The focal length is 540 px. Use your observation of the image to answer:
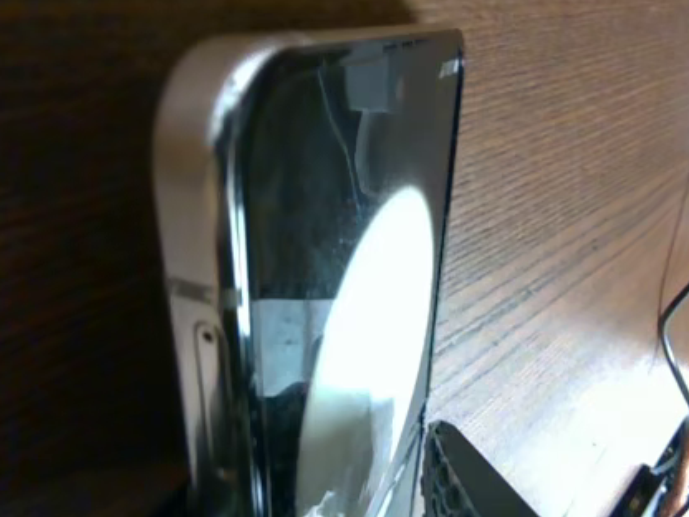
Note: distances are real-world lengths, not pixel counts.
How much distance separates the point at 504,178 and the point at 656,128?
0.108 meters

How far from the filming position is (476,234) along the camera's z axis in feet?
0.416

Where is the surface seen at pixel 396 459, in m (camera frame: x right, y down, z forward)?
(0.010, 0.037, 0.098)

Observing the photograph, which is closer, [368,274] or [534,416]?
[368,274]

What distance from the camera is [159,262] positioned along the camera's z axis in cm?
6.7

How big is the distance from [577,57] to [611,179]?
61mm

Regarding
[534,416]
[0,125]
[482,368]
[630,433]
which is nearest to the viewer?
[0,125]

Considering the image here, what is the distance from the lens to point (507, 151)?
126mm

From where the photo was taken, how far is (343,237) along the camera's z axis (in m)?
0.068

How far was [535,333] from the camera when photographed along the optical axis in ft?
0.576

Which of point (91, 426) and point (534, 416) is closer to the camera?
point (91, 426)

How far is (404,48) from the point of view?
0.232 feet

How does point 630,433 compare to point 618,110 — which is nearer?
point 618,110

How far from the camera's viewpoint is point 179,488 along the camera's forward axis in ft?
0.275

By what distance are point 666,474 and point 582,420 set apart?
34.8 centimetres

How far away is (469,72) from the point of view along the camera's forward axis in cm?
10.5

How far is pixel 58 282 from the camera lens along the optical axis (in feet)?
0.200

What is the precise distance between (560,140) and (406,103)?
0.086m

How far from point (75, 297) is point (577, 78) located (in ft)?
0.429

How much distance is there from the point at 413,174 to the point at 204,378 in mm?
43

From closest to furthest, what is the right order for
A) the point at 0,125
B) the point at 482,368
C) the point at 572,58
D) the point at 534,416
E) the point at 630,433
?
the point at 0,125 < the point at 572,58 < the point at 482,368 < the point at 534,416 < the point at 630,433

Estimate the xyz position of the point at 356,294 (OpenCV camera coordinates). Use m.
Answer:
(0.002, 0.005, 0.074)

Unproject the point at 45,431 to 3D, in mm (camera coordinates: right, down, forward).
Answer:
(-36, 21, 65)
